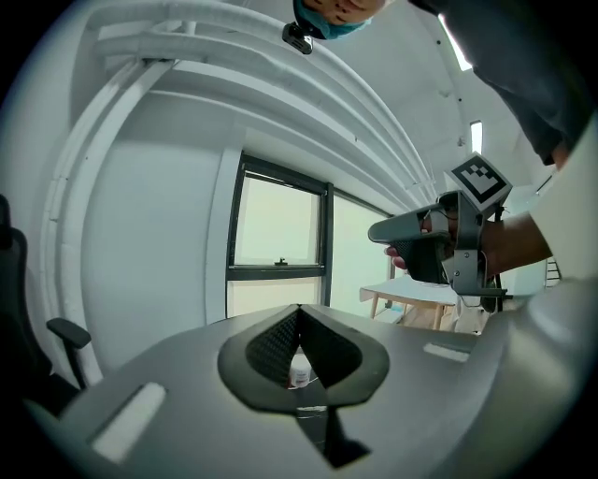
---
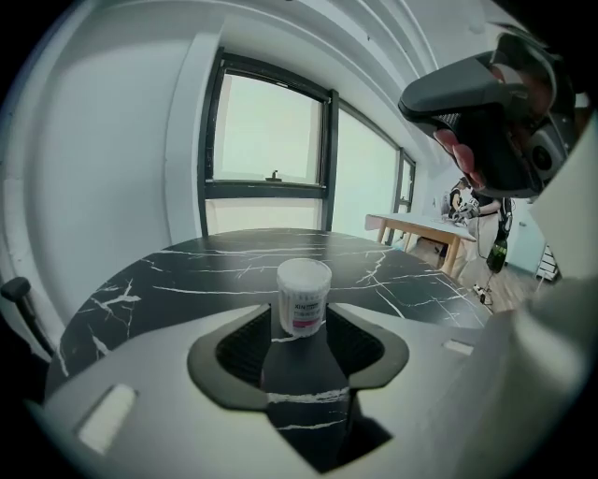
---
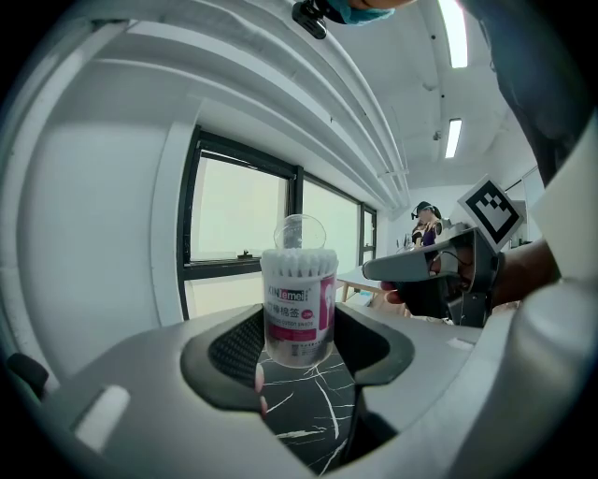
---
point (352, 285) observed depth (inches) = 45
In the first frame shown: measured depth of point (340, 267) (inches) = 60
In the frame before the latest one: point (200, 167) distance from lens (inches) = 22
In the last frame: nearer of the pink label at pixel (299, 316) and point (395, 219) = pink label at pixel (299, 316)
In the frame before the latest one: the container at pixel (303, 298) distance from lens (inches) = 5
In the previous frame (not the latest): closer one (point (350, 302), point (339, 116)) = point (350, 302)
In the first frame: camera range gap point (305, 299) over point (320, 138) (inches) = 10
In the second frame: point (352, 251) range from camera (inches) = 16
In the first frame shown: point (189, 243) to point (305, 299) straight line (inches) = 42
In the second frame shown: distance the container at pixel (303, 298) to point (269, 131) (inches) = 41
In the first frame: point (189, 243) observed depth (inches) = 21
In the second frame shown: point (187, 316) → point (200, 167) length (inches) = 27
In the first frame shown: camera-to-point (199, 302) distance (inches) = 21
